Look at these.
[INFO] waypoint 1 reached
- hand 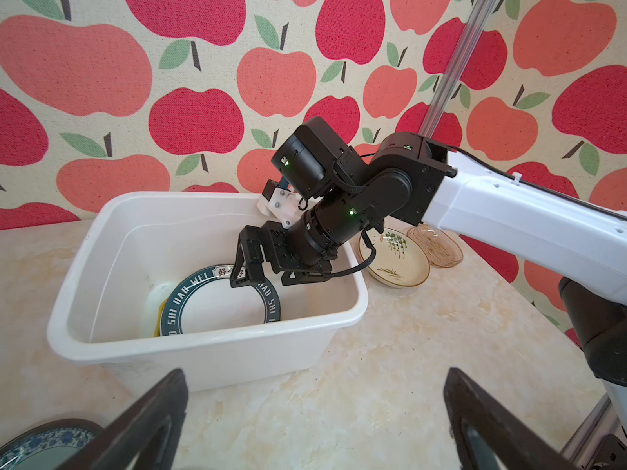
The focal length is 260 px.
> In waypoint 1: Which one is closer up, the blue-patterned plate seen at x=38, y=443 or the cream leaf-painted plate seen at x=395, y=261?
blue-patterned plate
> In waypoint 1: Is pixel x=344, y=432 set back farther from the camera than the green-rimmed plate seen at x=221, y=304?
nope
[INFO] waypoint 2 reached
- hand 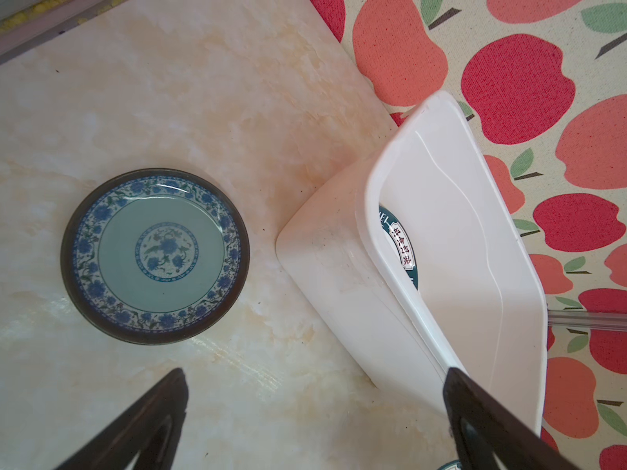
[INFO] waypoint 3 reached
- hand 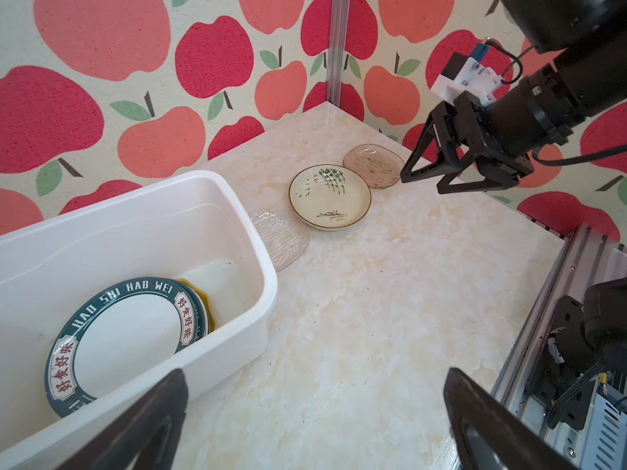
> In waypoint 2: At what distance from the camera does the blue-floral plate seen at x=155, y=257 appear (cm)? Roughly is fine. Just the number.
25
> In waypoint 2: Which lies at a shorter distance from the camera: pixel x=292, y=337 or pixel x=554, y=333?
pixel x=292, y=337
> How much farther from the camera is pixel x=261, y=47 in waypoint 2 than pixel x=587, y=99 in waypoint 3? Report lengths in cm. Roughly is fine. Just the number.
16
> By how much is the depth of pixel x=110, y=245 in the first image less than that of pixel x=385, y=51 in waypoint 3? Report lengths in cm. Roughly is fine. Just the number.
33
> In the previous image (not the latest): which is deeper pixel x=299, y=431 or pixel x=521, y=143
pixel x=521, y=143
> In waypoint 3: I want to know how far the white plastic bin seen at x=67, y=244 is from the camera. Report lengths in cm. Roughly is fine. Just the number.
33
